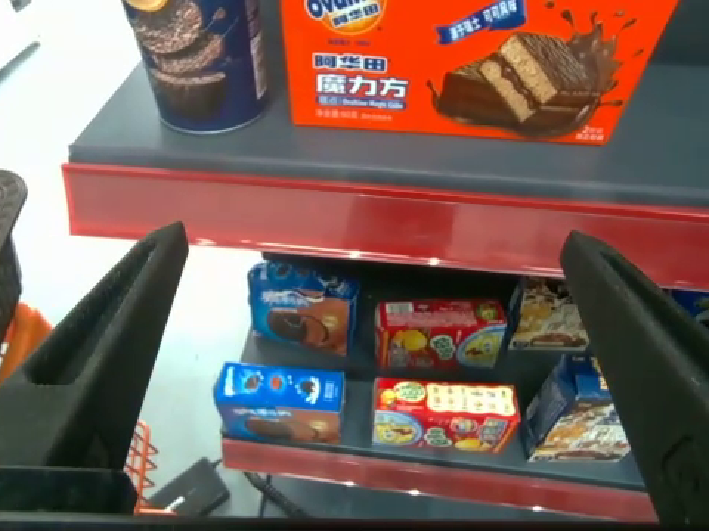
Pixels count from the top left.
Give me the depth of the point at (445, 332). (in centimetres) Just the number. 58.1
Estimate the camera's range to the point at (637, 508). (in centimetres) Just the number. 52.1
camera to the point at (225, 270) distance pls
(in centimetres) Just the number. 136.8
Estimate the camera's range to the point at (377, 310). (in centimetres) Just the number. 59.0
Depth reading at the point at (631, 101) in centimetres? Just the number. 29.0
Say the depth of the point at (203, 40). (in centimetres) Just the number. 23.0
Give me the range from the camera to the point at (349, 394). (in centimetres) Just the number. 58.2
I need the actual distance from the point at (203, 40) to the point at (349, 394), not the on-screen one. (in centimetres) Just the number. 44.5
